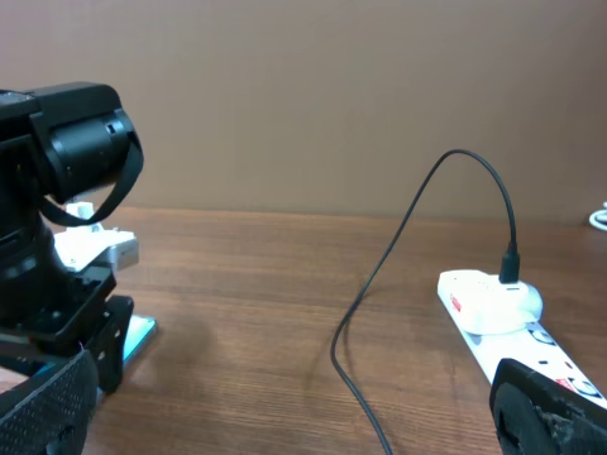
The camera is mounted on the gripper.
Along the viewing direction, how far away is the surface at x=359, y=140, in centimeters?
That's 59.8cm.
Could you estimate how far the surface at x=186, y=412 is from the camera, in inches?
12.2in or so.
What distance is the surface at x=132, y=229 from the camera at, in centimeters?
I'd estimate 60.7cm.
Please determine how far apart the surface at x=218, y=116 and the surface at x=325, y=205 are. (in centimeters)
21.2cm or so.
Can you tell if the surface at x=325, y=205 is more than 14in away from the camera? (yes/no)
yes
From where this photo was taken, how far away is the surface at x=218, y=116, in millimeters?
Estimated at 611mm.
